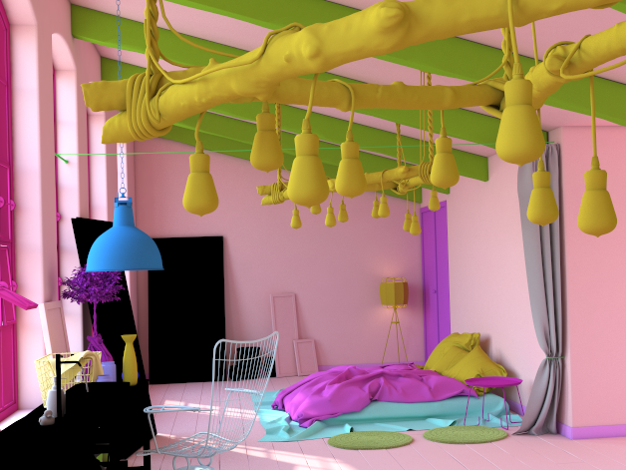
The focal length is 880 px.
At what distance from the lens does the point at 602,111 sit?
6.51m

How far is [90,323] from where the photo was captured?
876 cm

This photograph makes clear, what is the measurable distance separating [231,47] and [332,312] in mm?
6532

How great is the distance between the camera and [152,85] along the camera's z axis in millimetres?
2614

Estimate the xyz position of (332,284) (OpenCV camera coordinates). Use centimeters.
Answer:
(31, 79, 1401)

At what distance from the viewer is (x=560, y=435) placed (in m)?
8.33

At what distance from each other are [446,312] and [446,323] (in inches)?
6.3

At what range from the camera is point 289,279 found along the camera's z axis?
45.8 ft

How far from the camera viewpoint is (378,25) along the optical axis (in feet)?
6.17

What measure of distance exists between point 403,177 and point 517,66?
218 inches

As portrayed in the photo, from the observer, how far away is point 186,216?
13829 millimetres

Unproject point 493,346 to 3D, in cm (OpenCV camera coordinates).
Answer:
(217, 134, 1048)

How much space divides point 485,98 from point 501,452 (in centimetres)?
531

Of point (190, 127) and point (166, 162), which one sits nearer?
point (190, 127)

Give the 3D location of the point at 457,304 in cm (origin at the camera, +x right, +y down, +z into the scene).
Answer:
(199, 96, 1211)

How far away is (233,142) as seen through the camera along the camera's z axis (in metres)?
13.8

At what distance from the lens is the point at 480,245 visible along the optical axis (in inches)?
430

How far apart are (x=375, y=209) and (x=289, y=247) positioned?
5.46 metres

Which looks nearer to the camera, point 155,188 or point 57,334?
point 57,334

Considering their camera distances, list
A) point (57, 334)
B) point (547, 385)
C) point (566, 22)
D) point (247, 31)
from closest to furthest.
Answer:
1. point (566, 22)
2. point (57, 334)
3. point (247, 31)
4. point (547, 385)

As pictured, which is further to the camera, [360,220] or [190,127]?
[360,220]

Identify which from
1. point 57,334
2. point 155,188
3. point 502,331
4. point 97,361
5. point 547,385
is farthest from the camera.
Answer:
point 155,188

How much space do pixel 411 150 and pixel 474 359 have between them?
2.56 meters
